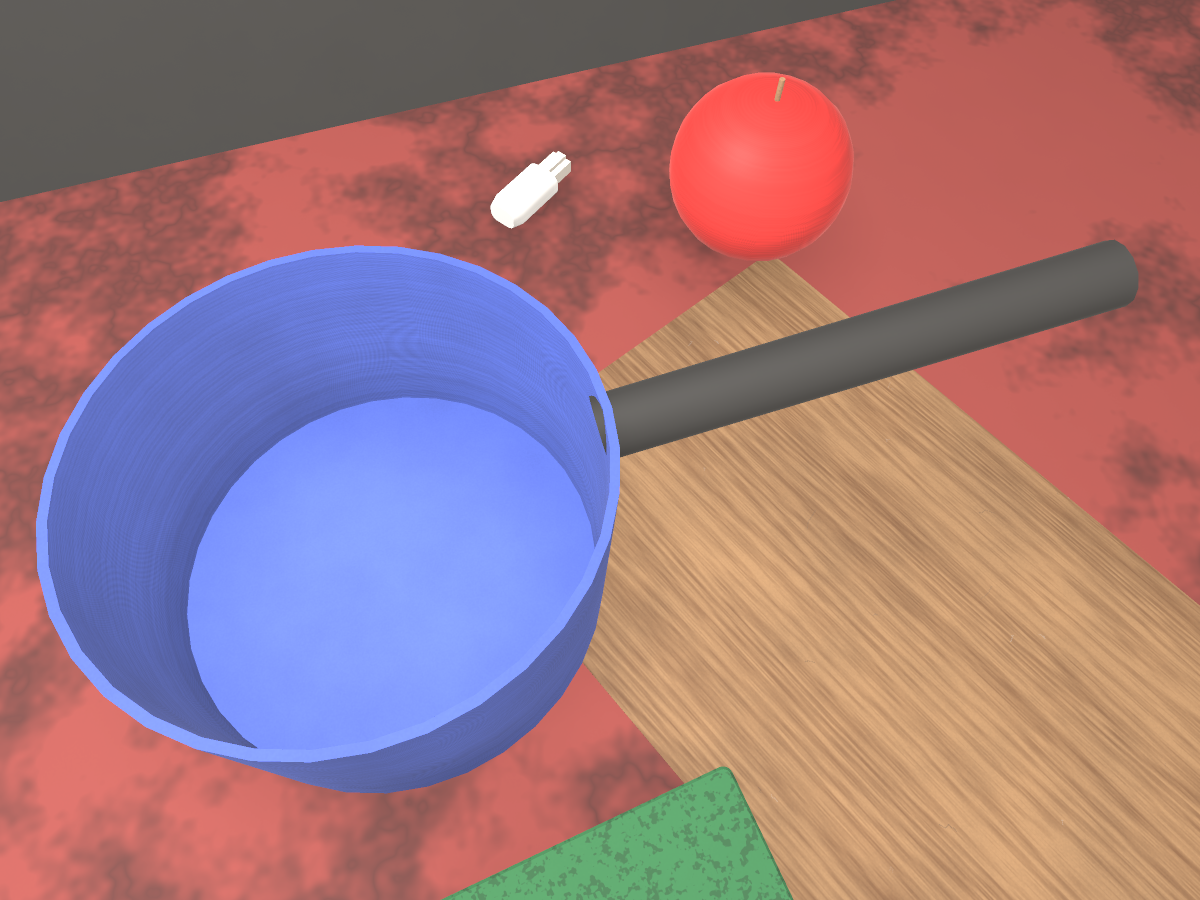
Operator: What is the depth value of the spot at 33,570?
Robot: approx. 330 millimetres
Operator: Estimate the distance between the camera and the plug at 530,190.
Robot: approx. 415 millimetres
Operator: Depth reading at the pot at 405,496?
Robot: approx. 345 millimetres
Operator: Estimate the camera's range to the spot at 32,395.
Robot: approx. 368 millimetres
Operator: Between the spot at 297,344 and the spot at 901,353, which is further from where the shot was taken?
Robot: the spot at 297,344
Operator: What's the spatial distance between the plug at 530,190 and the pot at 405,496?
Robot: approx. 170 millimetres
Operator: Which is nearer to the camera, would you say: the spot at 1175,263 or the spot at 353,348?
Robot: the spot at 353,348
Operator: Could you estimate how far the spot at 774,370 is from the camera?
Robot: approx. 259 millimetres
